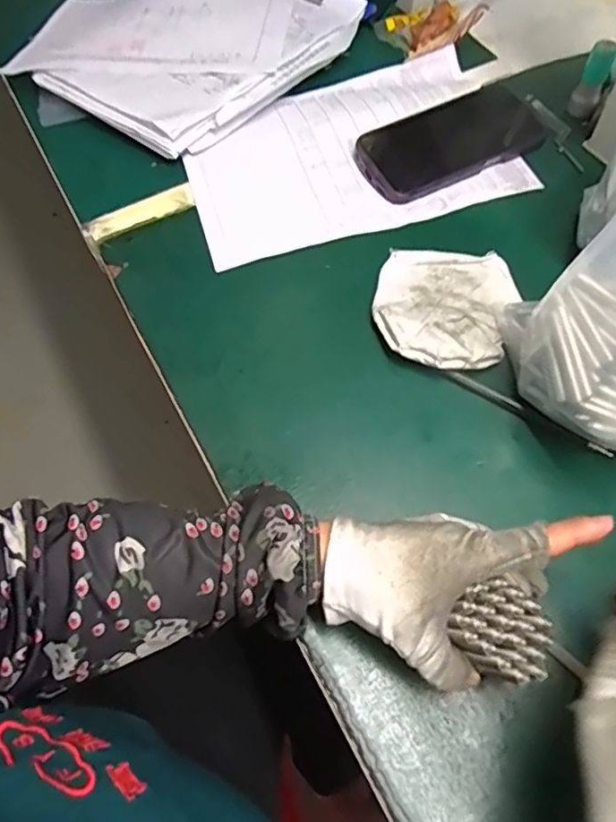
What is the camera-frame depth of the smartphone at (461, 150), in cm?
51.7
